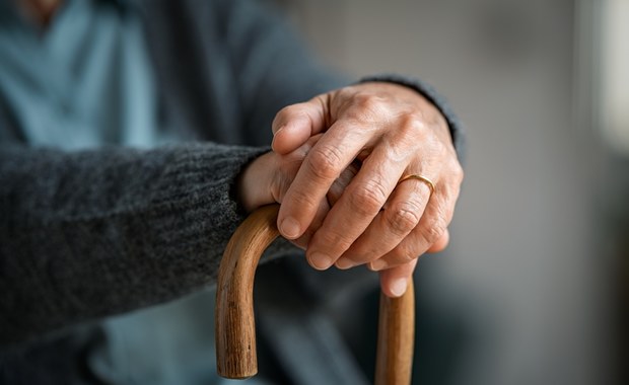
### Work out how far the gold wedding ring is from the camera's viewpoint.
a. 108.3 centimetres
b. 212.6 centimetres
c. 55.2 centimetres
c. 55.2 centimetres

